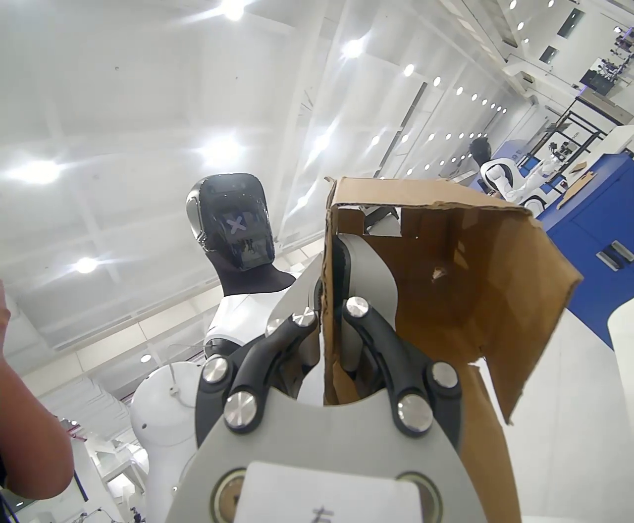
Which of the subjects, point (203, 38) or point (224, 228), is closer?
point (224, 228)

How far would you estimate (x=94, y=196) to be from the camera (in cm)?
284.3

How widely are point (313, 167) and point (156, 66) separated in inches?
112.39

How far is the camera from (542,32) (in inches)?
199.29

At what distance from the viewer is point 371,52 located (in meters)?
3.936

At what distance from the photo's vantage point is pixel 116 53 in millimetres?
2198

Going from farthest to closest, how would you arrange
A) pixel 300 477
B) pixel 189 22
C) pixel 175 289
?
1. pixel 175 289
2. pixel 189 22
3. pixel 300 477

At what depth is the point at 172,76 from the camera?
102.92 inches

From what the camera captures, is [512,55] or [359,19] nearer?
[359,19]

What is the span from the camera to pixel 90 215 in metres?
2.926

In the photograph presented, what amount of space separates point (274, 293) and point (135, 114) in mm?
3506

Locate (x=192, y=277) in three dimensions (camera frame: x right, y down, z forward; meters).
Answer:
(-2.618, 0.554, 4.486)

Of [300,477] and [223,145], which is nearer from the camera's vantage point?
[300,477]

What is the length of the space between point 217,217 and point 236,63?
11.577ft

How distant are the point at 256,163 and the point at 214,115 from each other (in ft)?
3.171

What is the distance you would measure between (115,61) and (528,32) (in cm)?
842.4

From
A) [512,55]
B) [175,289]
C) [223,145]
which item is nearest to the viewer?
[223,145]

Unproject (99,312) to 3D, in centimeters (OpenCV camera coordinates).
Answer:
(-392.4, 109.9, 373.0)

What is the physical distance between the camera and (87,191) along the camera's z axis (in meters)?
2.756

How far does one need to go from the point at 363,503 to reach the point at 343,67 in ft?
15.923

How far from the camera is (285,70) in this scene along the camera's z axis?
3.332 m

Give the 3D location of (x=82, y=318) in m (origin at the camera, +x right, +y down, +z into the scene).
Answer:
(-4.147, 1.188, 3.598)

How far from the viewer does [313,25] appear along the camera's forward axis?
318.0cm
